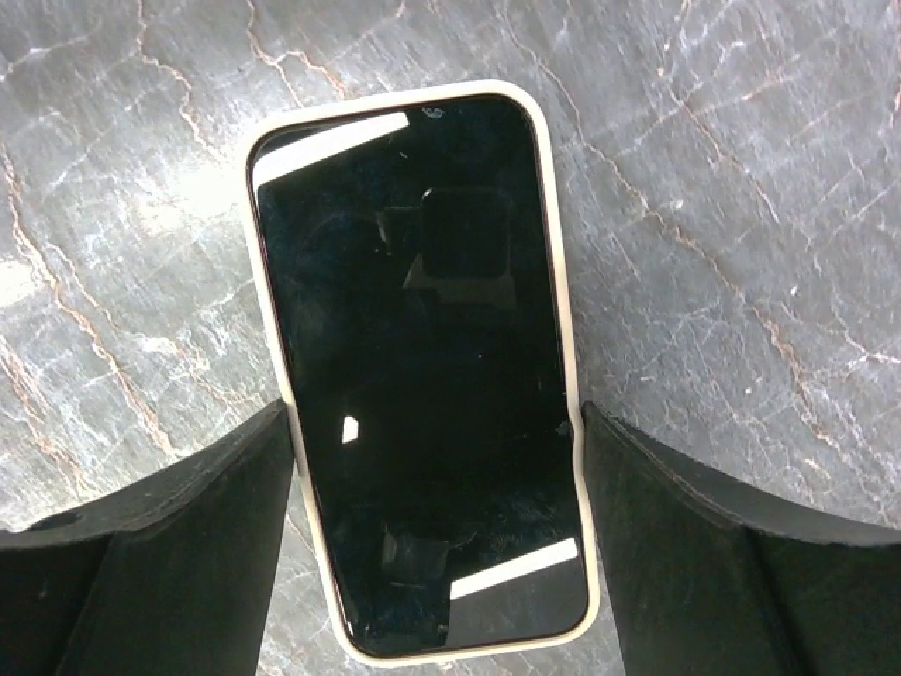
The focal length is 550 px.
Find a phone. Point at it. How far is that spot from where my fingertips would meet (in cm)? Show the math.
Where the fingertips would meet: pixel (440, 416), depth ≈ 14.9 cm
Phone: pixel (404, 242), depth ≈ 14.0 cm
Forward = object depth - fingertip depth = 14.0 - 14.9 = -0.9 cm
Right of the fingertips ≈ -0.9 cm
Down from the fingertips ≈ -4.5 cm
Total distance = sqrt(forward^2 + right^2 + down^2) = sqrt((-0.9)^2 + (-0.9)^2 + (-4.5)^2) = 4.7 cm
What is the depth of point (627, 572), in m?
0.11
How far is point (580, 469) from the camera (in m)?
0.15
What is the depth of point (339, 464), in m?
0.15
